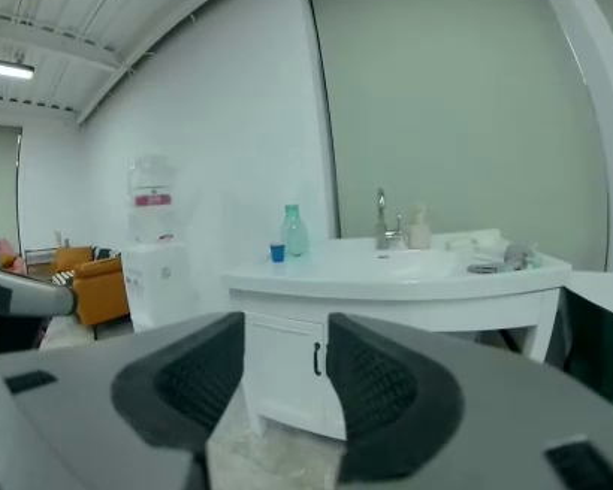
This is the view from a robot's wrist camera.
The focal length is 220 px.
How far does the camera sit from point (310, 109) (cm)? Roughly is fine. Close to 103 cm.
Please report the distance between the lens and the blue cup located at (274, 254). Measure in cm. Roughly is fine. It's 96 cm away.
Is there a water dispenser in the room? Yes, there is.
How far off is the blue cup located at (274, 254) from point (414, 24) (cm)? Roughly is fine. Approximately 146 cm.
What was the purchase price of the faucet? The price of the faucet cannot be determined from the photo.
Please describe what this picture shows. The picture shows a robot gripper facing a white washbasin cabinet with various items on its top, while a water dispenser and orange-brown seating stand to the left.
